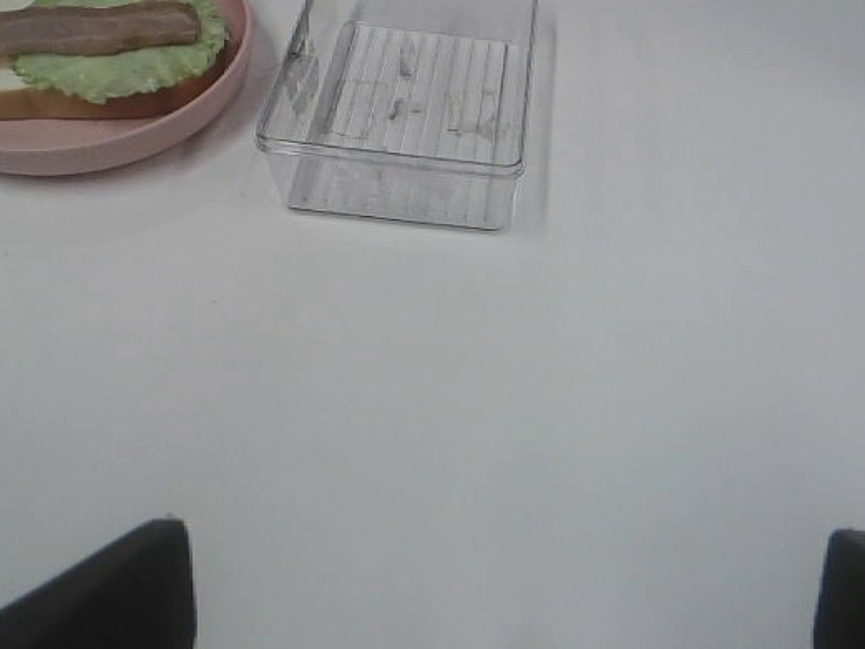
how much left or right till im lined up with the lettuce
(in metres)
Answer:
0.214 m left
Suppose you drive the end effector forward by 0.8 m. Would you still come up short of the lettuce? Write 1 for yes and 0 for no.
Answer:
0
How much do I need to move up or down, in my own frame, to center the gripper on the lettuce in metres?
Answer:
0.058 m up
